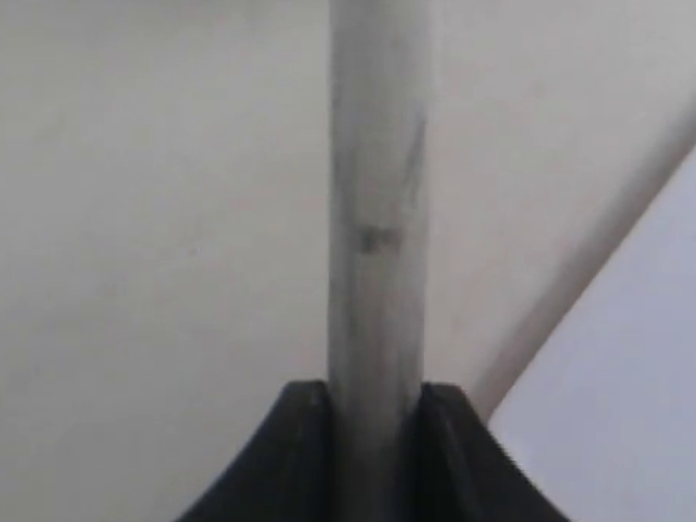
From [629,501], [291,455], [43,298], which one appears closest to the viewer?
[291,455]

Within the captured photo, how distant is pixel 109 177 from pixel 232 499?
0.22 m

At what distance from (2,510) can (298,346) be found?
0.11 meters

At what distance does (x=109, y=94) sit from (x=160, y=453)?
13.2cm

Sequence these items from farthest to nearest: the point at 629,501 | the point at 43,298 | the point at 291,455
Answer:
the point at 43,298 > the point at 629,501 > the point at 291,455

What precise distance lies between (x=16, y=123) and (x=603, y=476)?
0.24 metres

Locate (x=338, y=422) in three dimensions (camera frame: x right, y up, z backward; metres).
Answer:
(-0.001, -0.023, -0.110)

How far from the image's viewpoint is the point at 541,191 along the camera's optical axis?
269mm

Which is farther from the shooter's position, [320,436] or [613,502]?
[613,502]

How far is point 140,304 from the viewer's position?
0.27 m

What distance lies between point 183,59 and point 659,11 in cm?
17.7

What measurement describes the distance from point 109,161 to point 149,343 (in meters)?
0.07

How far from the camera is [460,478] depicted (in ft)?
0.29

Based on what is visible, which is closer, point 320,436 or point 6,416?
point 320,436

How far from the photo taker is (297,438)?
9.6cm

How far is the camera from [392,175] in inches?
4.15

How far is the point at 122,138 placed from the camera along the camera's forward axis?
281 millimetres

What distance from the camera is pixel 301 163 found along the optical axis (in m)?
0.28

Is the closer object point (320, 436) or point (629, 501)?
point (320, 436)

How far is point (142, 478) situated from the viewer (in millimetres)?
265

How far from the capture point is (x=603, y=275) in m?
0.26

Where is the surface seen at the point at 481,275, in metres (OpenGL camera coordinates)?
(0.047, -0.005, -0.266)

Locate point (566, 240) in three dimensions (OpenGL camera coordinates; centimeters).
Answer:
(7.8, 0.7, -26.6)
